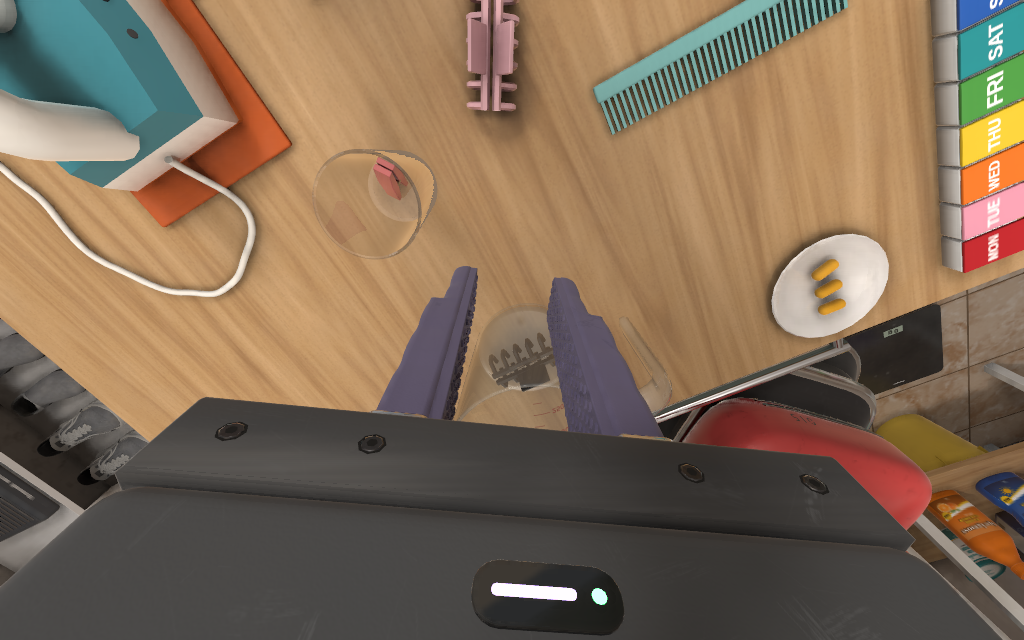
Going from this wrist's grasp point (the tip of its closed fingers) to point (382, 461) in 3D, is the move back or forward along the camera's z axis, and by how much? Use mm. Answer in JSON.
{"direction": "back", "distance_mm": 141}

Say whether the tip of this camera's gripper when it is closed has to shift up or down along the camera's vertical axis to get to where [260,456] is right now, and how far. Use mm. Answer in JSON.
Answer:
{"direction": "down", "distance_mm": 36}

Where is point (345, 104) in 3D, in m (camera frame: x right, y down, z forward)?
(-0.126, -0.163, 0.299)

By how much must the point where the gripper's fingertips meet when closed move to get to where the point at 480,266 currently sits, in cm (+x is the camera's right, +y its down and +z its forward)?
(-2.9, -3.4, 14.8)

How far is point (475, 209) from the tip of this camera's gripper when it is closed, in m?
0.152

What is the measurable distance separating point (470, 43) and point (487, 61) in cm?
1.9

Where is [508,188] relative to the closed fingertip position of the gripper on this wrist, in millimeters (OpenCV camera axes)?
(-3, -95, 119)

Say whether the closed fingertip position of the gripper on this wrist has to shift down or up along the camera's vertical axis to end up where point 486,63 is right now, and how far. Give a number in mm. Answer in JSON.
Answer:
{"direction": "up", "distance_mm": 157}

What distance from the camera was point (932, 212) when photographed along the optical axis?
337mm

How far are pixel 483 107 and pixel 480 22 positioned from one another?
4.7cm

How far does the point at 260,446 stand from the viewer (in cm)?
6.7

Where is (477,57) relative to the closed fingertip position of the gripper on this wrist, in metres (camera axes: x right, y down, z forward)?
(-0.023, -0.155, 0.048)

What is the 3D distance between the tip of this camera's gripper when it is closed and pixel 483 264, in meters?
0.154

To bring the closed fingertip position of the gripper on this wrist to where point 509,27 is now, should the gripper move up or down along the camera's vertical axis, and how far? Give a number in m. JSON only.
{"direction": "up", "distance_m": 0.167}

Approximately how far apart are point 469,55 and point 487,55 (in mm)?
18

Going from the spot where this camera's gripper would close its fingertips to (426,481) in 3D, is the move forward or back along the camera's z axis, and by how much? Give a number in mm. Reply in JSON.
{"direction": "back", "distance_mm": 143}

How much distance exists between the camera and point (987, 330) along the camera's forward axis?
138.4cm

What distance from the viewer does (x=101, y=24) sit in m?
0.223

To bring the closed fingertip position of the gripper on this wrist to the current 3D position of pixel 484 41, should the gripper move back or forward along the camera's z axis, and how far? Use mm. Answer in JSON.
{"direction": "forward", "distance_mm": 49}

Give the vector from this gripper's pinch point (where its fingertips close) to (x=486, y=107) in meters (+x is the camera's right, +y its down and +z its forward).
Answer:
(-0.018, -0.134, 0.068)
